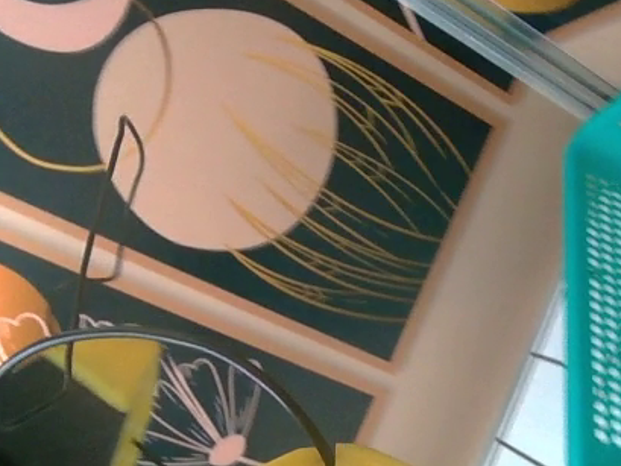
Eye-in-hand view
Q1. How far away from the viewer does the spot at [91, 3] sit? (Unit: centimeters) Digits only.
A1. 59.3

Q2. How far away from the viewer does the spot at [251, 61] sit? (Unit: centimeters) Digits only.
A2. 63.9

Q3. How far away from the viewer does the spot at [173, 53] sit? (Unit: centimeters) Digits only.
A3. 61.7

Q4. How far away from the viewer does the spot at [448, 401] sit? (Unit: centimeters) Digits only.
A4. 70.5

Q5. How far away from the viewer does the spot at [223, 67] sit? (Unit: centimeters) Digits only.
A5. 63.1

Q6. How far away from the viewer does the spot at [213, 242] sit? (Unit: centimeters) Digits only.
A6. 63.2

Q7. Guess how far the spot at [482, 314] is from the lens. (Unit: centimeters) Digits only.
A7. 71.7

